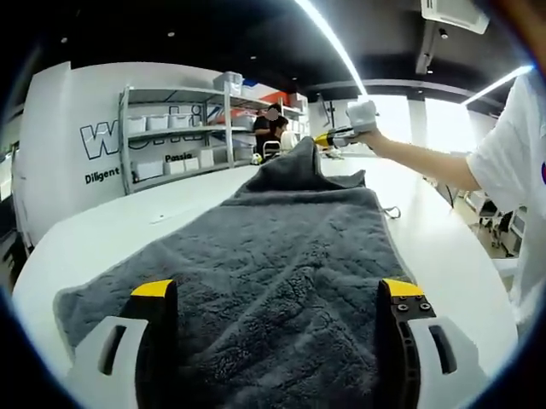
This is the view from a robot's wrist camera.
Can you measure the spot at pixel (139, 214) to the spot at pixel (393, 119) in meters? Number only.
6.872

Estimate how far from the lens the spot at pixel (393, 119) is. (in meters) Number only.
4.751

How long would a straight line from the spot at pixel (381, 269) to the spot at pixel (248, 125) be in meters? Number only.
3.173

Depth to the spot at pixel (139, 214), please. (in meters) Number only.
0.383

